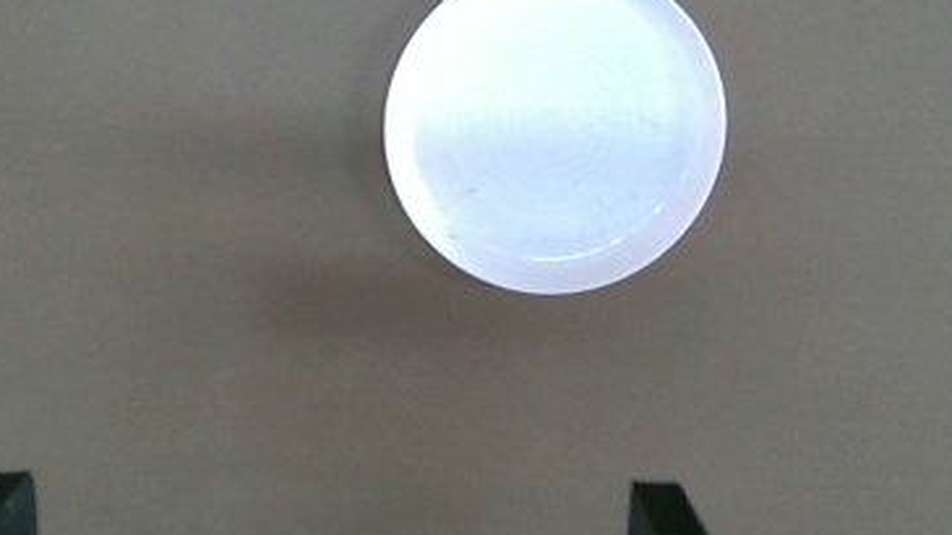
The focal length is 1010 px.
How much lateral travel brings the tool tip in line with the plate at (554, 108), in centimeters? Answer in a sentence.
The lateral shift required before the jaws line up with the plate at (554, 108) is 9.6 centimeters right.
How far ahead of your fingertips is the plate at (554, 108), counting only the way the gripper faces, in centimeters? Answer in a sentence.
The remaining forward travel before the fingers are even with the plate at (554, 108) is 40.5 centimeters.
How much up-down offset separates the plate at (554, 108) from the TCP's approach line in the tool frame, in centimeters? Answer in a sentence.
Seen from the wrist camera, the plate at (554, 108) sits off the gripper axis vertically, at 2.9 centimeters up.
